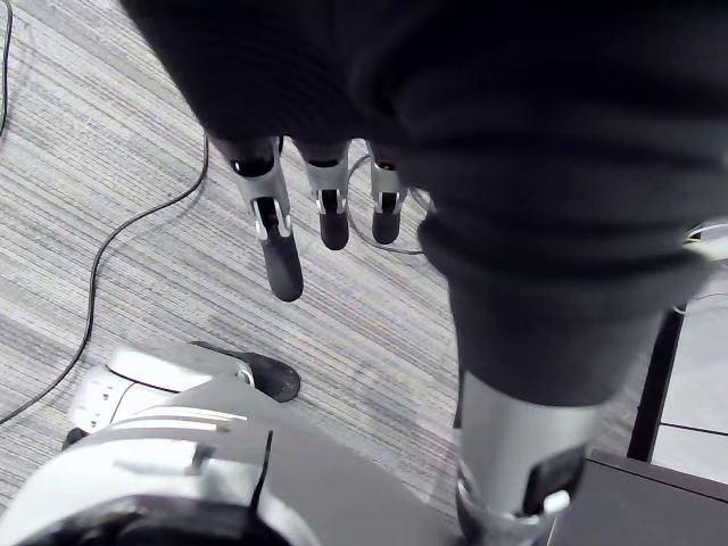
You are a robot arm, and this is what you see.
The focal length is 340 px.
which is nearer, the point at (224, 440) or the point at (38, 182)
the point at (224, 440)

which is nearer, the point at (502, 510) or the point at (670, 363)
the point at (502, 510)

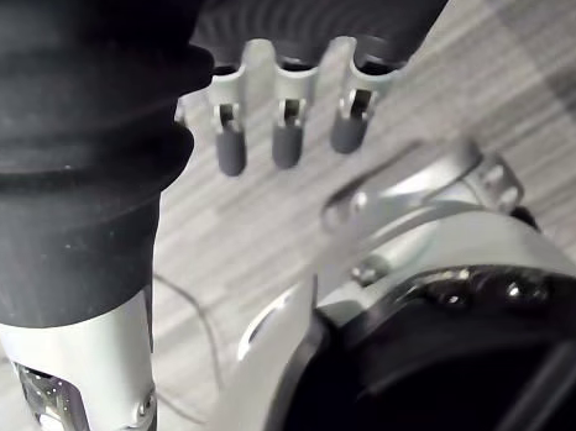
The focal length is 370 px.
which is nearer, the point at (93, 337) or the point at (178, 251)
the point at (93, 337)

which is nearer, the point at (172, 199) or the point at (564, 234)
the point at (564, 234)

